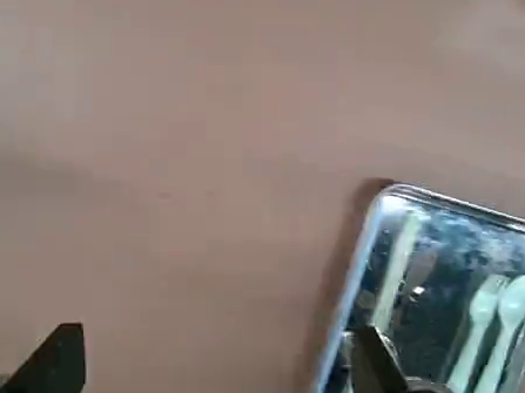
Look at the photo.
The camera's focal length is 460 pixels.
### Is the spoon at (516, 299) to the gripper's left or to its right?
right

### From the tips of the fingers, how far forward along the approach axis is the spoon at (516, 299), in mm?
289

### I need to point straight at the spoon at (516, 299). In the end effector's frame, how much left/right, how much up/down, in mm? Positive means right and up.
(274, -102)

